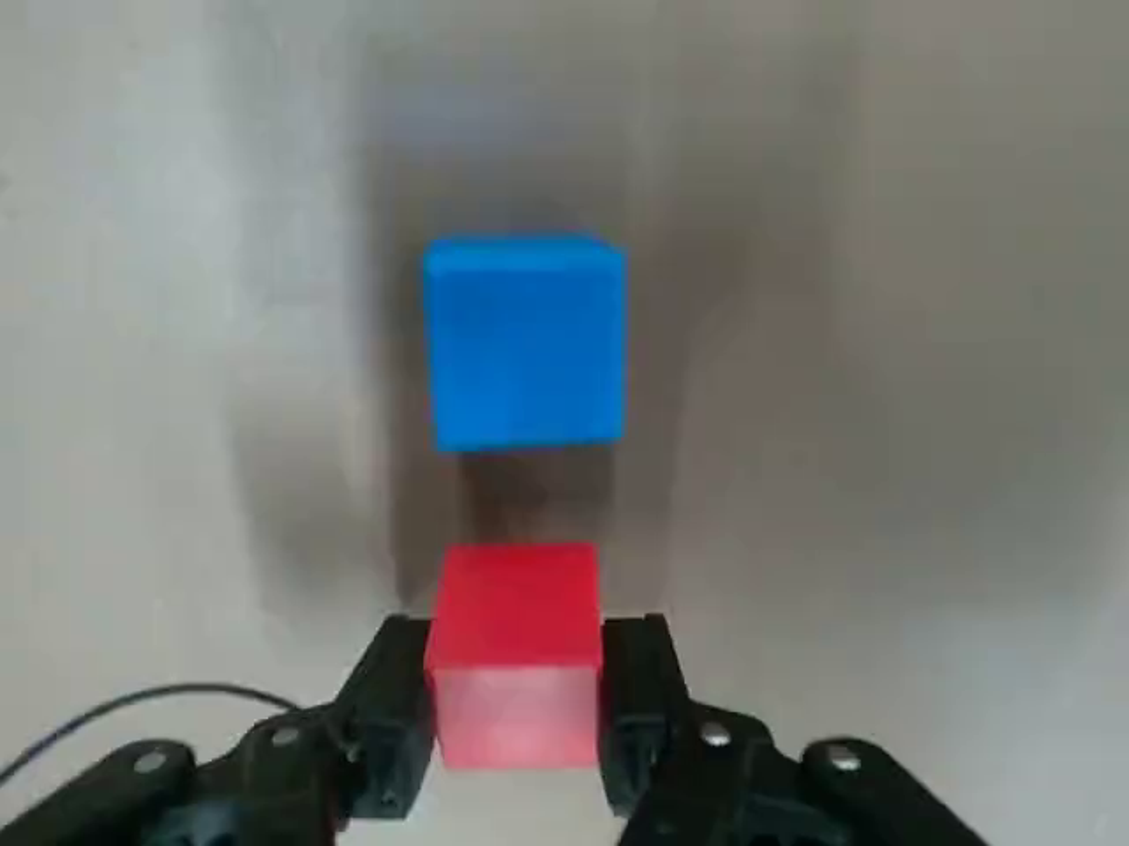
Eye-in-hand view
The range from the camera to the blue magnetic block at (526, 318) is 4.8 in.
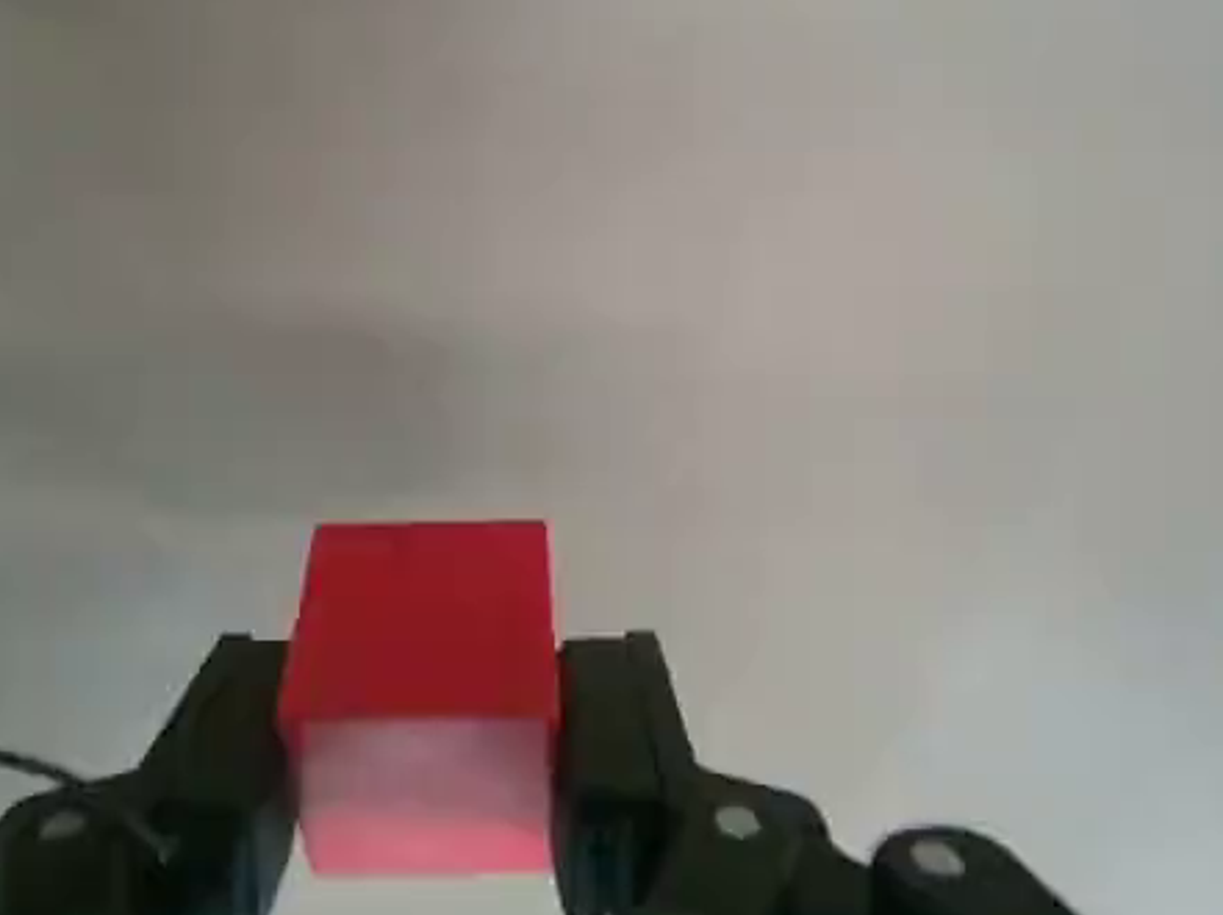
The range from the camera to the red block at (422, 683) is 4.8 in.
